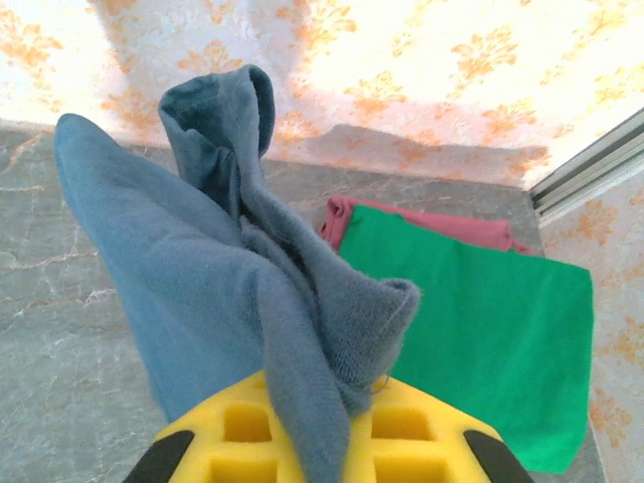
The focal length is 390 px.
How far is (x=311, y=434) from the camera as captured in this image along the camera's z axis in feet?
0.202

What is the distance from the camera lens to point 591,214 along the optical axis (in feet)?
1.537

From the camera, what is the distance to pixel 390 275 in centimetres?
34.4

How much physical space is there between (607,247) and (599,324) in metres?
0.090

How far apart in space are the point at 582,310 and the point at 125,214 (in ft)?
1.250

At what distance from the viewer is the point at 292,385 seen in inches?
2.61

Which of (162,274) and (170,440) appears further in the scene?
(162,274)

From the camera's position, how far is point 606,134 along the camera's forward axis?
16.54 inches

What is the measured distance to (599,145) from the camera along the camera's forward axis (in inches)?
16.82

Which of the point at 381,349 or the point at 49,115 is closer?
the point at 381,349

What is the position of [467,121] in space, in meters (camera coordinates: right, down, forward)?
(0.143, -0.118, 0.395)

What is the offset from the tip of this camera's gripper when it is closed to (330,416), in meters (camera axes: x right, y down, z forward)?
(0.000, -0.007, -0.030)

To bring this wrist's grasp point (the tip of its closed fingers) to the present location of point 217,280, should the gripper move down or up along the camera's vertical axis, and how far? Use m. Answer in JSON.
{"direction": "up", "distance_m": 0.025}

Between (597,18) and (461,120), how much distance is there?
0.130m

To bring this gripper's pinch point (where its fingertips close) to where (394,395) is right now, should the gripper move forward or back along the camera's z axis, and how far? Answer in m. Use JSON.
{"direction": "back", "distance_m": 0.018}

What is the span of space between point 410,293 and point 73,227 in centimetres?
36.2

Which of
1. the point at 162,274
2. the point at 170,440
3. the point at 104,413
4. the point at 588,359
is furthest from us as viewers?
the point at 588,359

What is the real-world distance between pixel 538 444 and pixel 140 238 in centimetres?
35.4

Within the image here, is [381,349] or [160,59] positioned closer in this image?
[381,349]

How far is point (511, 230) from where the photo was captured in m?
0.464

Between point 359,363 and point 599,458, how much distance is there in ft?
1.470

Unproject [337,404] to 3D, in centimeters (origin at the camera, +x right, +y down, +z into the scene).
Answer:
(0.2, 2.8, 6.6)

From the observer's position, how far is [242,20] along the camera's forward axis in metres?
0.284

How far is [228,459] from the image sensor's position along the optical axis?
58mm

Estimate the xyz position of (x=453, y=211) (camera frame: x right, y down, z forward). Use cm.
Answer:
(14.7, -3.1, 45.5)

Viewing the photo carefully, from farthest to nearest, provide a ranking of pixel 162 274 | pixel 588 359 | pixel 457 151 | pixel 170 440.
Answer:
pixel 457 151, pixel 588 359, pixel 162 274, pixel 170 440

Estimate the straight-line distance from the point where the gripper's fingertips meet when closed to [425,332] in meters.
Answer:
0.256
